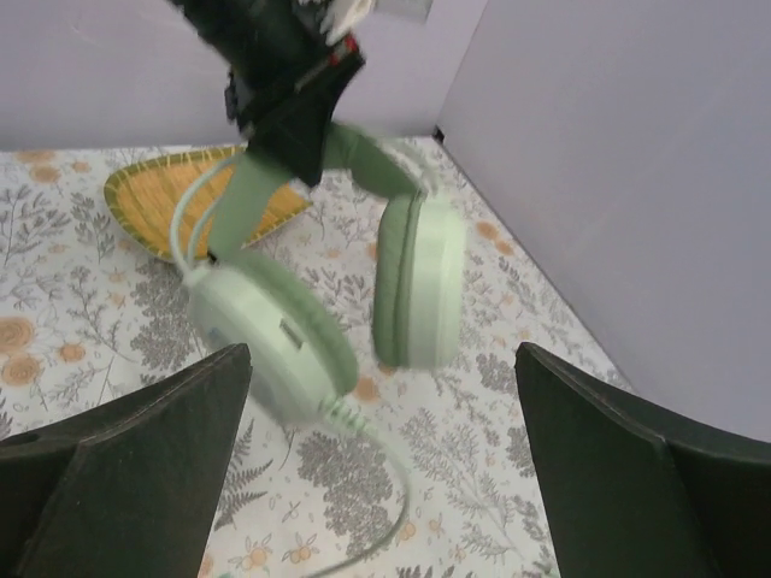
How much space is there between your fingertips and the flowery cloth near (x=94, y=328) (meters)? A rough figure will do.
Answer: 0.41
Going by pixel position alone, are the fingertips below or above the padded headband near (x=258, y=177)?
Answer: below
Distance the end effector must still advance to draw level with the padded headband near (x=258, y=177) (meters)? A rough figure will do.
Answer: 0.20
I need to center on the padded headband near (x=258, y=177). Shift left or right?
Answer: left
